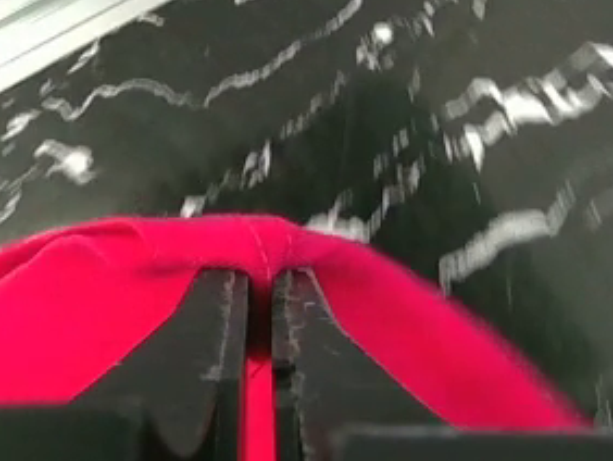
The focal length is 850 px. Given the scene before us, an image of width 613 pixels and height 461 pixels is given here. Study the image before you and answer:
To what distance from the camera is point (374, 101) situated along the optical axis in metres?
0.335

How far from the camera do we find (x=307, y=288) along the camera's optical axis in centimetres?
12.9

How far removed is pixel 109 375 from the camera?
0.093 meters

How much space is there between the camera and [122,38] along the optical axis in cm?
32.5

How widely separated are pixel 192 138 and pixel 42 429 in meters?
0.294

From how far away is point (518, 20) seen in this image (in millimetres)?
346

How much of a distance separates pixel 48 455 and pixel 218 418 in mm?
49

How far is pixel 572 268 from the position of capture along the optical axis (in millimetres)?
338

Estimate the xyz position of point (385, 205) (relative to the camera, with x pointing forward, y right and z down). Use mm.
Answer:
(331, 30, -10)

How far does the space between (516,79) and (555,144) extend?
0.031 m

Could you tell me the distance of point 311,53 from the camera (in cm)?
33.4

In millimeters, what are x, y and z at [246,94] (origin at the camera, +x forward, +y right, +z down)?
(329, -24, -54)

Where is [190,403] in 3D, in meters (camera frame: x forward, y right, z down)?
(0.085, -0.012, 0.017)

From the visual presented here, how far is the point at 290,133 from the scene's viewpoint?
1.080ft

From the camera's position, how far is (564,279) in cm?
33.7

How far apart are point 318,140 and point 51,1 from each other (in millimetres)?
124
